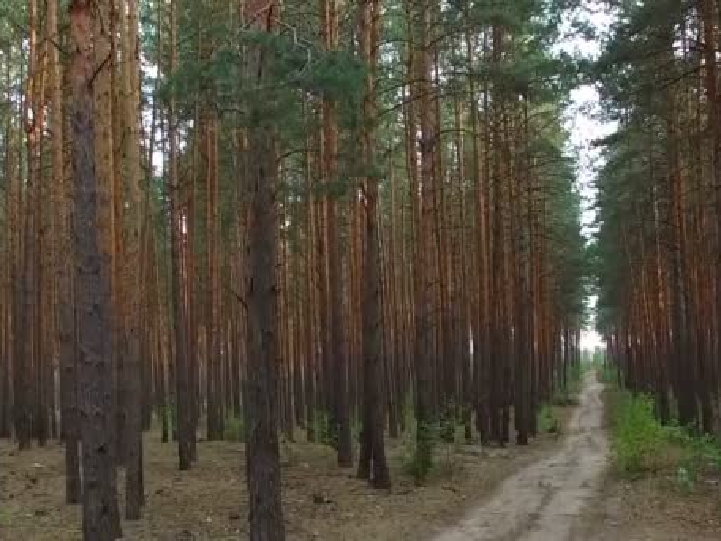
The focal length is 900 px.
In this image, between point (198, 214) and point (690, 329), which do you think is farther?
point (198, 214)

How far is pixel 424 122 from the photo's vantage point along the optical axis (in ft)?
54.9

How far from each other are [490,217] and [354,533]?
522 inches

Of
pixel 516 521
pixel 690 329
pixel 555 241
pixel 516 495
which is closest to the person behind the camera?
pixel 516 521

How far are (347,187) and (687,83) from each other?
11.5 metres

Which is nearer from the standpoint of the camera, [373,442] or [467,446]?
[373,442]

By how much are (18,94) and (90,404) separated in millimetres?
16890

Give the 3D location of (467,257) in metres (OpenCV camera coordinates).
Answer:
(3.31, -0.42, 27.88)

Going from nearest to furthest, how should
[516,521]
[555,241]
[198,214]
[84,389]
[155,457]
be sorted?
[84,389], [516,521], [155,457], [198,214], [555,241]

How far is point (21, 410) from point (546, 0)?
1272cm

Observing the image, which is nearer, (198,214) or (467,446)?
(467,446)

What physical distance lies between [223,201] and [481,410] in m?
8.16

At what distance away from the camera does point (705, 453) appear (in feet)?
53.5

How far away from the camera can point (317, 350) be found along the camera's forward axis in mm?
24002

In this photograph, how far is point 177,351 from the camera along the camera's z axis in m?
15.5

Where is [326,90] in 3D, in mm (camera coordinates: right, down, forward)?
(-310, -1640, 8264)

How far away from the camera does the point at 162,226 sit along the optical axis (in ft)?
69.8

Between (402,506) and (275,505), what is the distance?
4178mm

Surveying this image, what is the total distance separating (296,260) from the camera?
3116 cm

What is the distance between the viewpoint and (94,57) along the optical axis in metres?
8.47

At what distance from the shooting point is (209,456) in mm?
18371

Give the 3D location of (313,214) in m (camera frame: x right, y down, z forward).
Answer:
(-1.05, -1.27, 20.39)

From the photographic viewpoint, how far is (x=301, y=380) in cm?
2803
